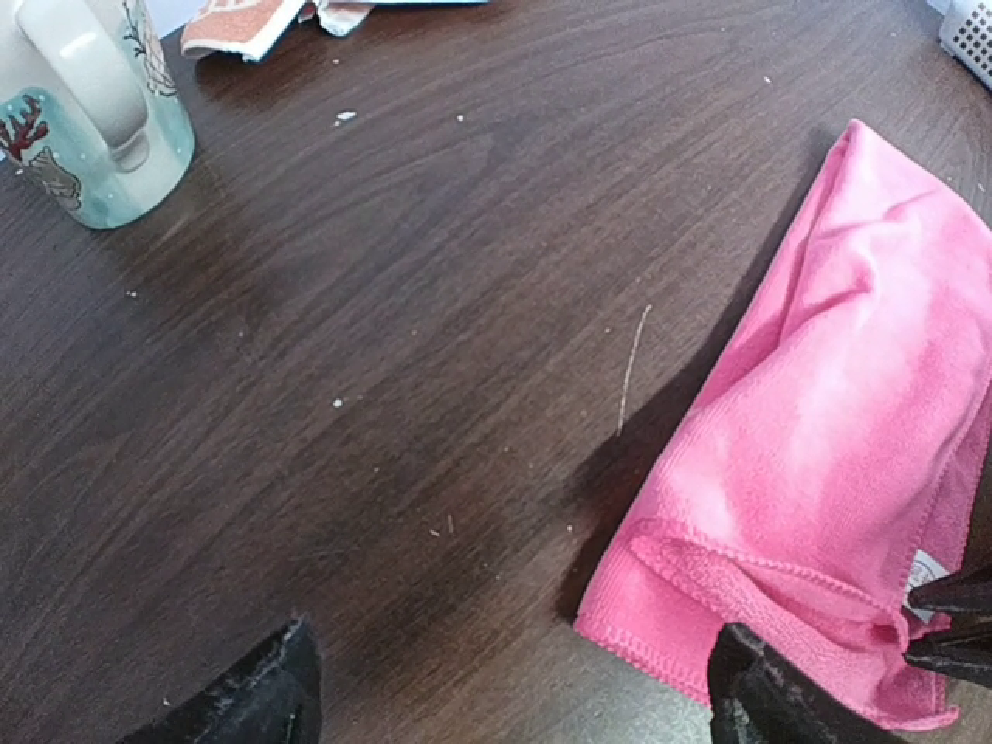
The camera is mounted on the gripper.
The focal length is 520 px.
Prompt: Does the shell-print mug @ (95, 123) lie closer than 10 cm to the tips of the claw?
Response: no

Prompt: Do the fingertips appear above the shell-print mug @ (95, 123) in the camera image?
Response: no

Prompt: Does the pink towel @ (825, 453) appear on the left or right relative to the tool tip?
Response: right

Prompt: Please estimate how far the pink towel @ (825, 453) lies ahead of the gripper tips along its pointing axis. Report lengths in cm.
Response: 7.8 cm

